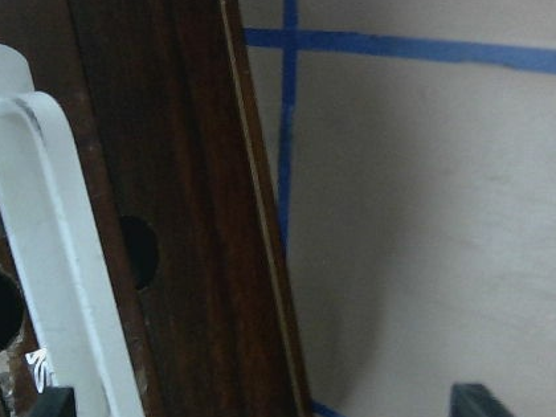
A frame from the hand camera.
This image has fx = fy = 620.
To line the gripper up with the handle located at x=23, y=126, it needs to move 9.0 centimetres to the left.
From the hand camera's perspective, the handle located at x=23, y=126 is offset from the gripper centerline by 6.6 centimetres up.
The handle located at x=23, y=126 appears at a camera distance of 24.3 centimetres.
